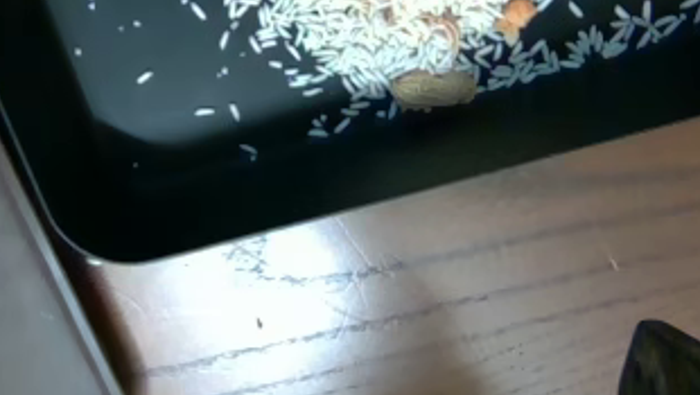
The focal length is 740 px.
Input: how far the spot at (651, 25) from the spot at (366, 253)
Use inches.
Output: 5.0
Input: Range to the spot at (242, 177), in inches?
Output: 10.2
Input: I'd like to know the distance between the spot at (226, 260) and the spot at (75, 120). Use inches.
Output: 3.1
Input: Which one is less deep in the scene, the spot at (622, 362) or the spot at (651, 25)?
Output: spot at (651, 25)
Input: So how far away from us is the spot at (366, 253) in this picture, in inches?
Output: 11.2
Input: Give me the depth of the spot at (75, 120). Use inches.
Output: 9.6
